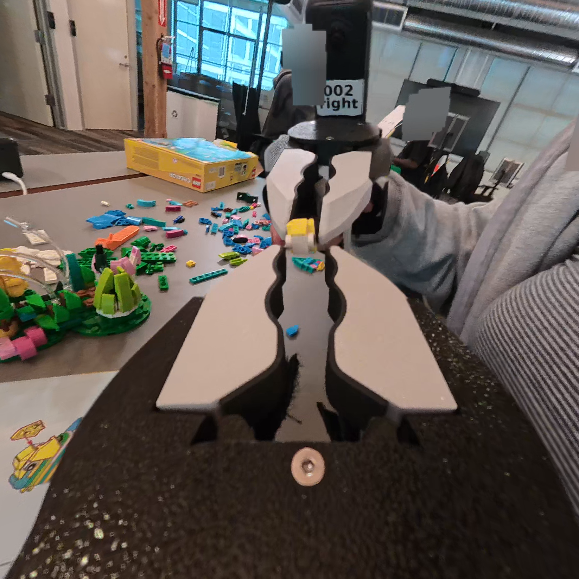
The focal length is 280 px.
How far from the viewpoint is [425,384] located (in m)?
0.068

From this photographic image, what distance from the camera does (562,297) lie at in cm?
18.2

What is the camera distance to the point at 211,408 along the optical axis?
0.215 feet

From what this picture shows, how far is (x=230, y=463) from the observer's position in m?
0.053

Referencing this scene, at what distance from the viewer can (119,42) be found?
12.643ft

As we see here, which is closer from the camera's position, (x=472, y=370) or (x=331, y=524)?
(x=331, y=524)

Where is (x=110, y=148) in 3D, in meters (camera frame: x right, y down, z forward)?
(-2.093, -1.679, 3.357)

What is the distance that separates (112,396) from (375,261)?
0.331m

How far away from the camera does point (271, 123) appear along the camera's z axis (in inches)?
71.20

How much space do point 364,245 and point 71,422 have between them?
30.1 cm

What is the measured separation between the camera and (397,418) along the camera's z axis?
0.208 feet

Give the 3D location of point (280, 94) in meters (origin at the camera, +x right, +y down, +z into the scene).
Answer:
(-0.052, -1.275, 1.753)

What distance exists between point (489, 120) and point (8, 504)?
6232 millimetres

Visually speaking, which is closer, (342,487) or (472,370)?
(342,487)

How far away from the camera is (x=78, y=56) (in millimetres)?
3466

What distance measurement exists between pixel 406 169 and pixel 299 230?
328.2 cm

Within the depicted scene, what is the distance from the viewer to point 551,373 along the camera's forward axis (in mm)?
160

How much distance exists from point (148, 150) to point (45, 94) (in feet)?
14.525

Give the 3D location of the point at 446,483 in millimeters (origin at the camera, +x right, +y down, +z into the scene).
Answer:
(27, 32, 49)

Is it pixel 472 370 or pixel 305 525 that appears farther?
pixel 472 370

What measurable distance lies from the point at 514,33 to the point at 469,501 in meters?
7.037
